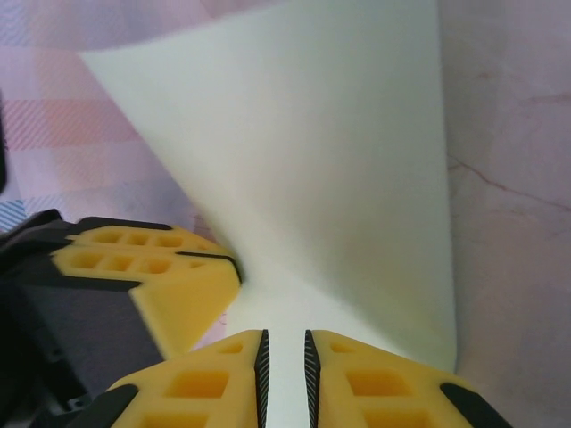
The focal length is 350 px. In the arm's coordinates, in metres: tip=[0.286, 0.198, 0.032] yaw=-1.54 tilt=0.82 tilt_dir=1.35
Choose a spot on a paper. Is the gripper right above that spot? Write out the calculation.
Paper: pixel (292, 113)
Spot straight below the gripper: (339, 314)
Offset right in the picture ≈ -0.017 m
Offset up in the picture ≈ 0.060 m
Picture right, in the arm's axes = (cos(yaw), sin(yaw)) = (cos(-1.54), sin(-1.54)) = (0.031, -1.000)
Picture up, in the arm's axes = (-sin(yaw), cos(yaw)) = (1.000, 0.031)
Move = offset right · picture right + offset up · picture up = -0.017 · (0.031, -1.000) + 0.060 · (1.000, 0.031) = (0.059, 0.019) m
Goal = tip + move = (0.286, 0.198) + (0.059, 0.019) = (0.345, 0.217) m
Length of the move = √(0.059² + 0.019²) = 0.062 m
Lined up (within 0.02 m)? 0.062 ≥ 0.02, so no
